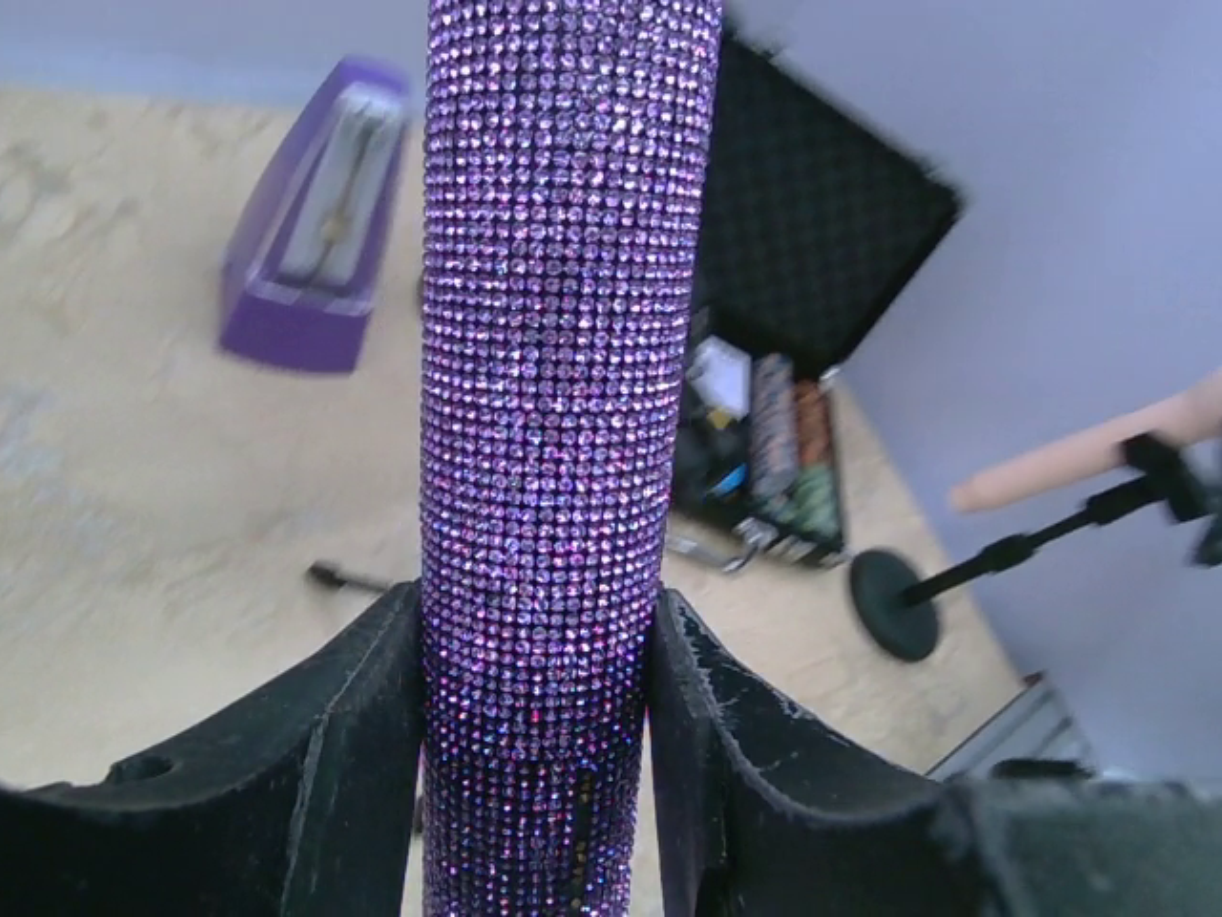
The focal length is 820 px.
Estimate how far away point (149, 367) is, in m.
0.508
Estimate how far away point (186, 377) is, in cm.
51.6
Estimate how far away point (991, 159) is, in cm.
77.7
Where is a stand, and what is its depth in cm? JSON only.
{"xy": [892, 593], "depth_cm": 75.2}
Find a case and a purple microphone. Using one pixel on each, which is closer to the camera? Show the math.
Case: pixel (829, 211), depth ≈ 73.7 cm
Purple microphone: pixel (571, 81), depth ≈ 9.1 cm
Comparison: 9.1 < 73.7
Closer to the camera: purple microphone
